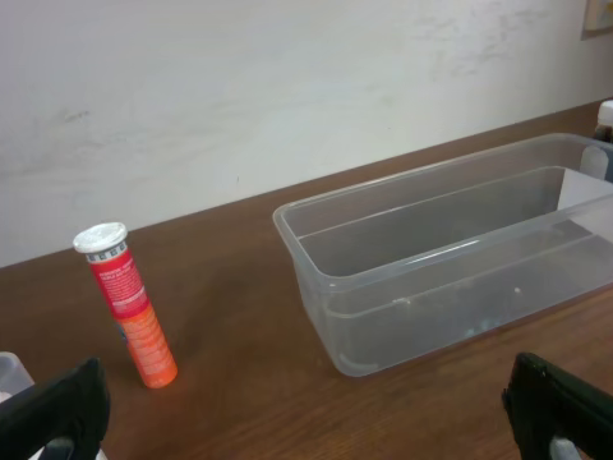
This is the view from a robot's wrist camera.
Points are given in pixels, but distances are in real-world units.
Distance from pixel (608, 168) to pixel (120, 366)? About 48.3 centimetres.
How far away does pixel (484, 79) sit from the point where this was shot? About 74.3 centimetres.
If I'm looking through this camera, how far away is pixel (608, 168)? About 38.4 centimetres.
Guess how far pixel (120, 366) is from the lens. About 36.5 centimetres.
